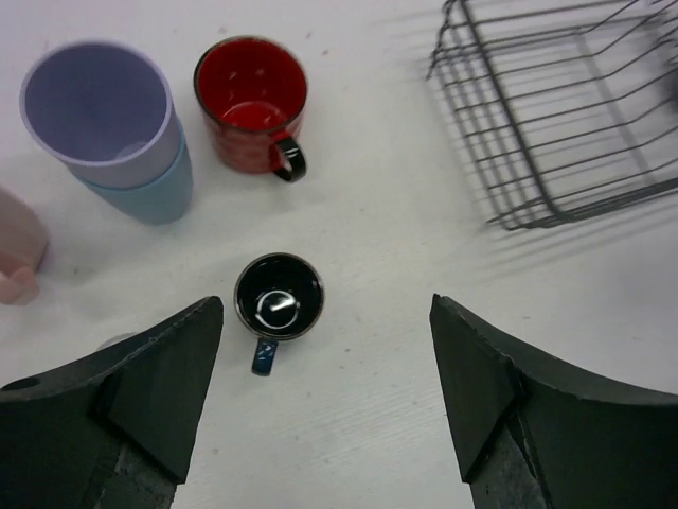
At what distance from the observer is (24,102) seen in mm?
222

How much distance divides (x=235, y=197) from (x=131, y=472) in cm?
31.9

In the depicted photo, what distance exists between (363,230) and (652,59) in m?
0.447

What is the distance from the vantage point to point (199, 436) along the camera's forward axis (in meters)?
0.330

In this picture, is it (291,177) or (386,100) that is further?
(386,100)

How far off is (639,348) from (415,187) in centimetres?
28.2

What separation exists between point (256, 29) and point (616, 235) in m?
0.446

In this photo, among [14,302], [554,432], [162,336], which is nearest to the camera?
[554,432]

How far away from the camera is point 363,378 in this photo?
364 millimetres

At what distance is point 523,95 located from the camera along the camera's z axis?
0.466m

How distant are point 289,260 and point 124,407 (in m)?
0.225

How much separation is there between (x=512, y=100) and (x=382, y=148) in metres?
0.170

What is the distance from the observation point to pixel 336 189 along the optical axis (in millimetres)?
403

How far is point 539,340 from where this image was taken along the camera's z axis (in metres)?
0.401

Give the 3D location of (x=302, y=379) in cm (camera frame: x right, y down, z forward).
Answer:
(-3.7, 10.4, 35.5)

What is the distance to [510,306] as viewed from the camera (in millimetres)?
404

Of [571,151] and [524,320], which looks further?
[571,151]

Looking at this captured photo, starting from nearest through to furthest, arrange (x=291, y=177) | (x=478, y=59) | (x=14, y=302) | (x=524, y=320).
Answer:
(x=14, y=302) → (x=291, y=177) → (x=524, y=320) → (x=478, y=59)

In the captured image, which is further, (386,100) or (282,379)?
(386,100)

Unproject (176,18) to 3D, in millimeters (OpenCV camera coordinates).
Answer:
(-174, -245, 419)

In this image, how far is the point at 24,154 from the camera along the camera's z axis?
36.1 centimetres

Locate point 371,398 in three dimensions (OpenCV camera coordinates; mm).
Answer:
(22, 123, 361)

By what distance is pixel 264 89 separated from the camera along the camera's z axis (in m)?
0.378
